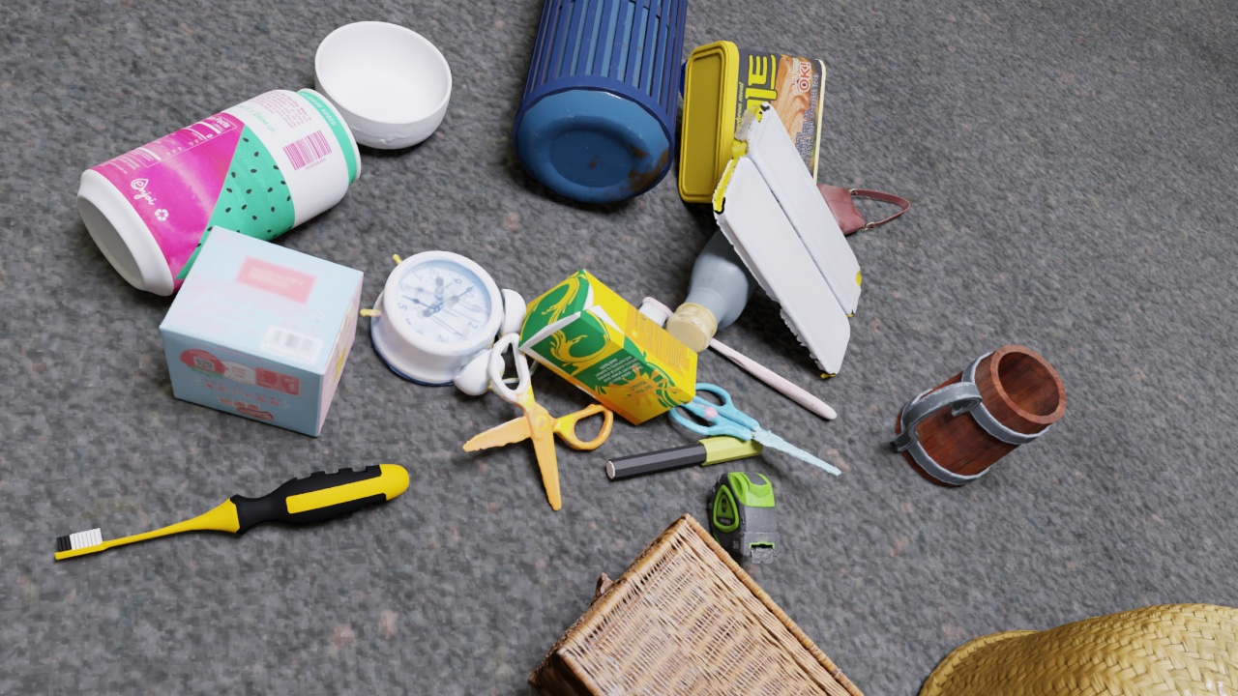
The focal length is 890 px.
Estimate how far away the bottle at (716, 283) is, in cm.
69.9
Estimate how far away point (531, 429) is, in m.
0.606
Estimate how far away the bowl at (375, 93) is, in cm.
70.4
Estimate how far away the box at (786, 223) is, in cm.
70.7
